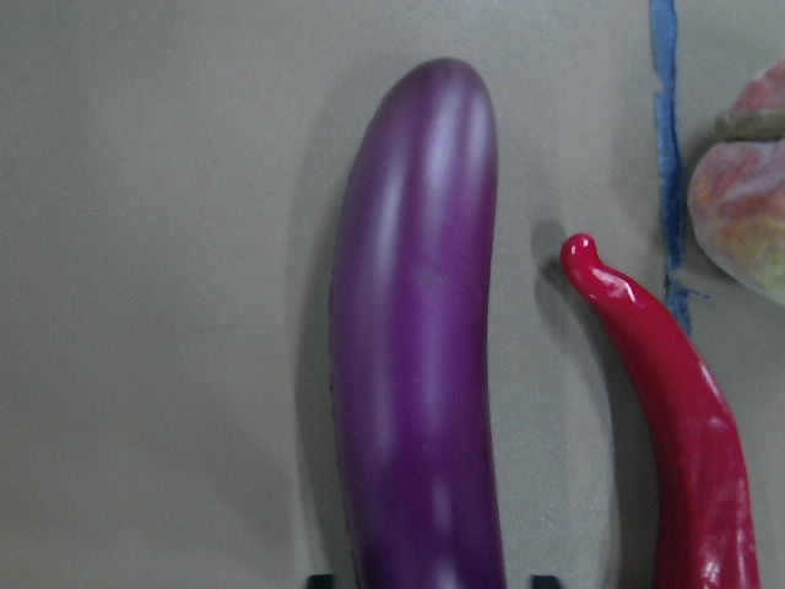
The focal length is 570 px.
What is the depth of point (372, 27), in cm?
17.3
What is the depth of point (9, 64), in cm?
16.1
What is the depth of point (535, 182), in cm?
18.1
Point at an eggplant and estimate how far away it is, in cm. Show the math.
Location: (415, 232)
Endpoints: (330, 326), (485, 323)
Span in pixels = √((485 − 330)² + (326 − 323)²) = 155 px
Real span ≈ 4.1 cm
Distance from the camera = focal length × real span ÷ span in pixels = 570 × 4.1 ÷ 155 = 15.1 cm
